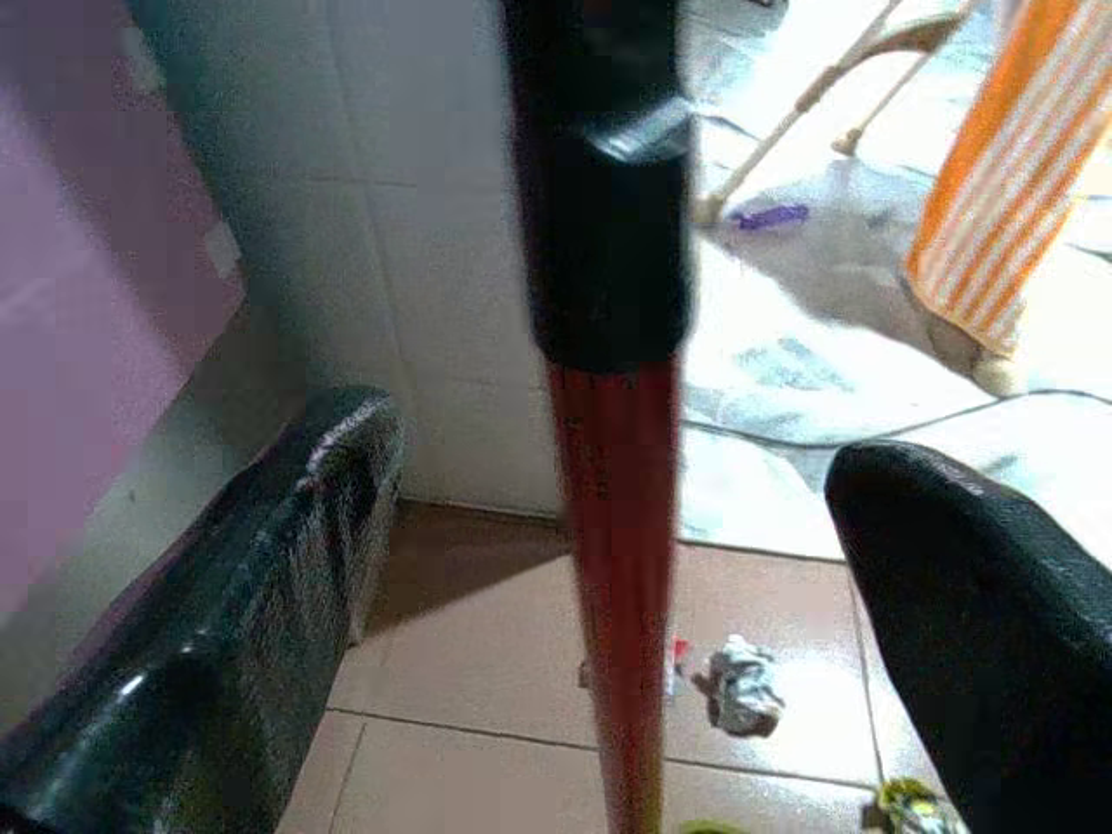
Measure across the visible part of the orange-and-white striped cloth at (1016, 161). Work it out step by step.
Actual size ≈ 18.1 cm
Endpoints: (957, 134), (1075, 189)
Size in pixels = √((1075 − 957)² + (189 − 134)²) = 130 px
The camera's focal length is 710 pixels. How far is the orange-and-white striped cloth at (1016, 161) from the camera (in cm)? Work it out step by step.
Depth = focal length × actual size / size in pixels = 710 × 18.1 / 130 = 98.9 cm
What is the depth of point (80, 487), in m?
0.441
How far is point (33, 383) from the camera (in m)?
0.402
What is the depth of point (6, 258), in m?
0.380
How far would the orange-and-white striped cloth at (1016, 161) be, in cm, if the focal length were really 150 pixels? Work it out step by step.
Depth = focal length × actual size / size in pixels = 150 × 18.1 / 130 = 20.9 cm
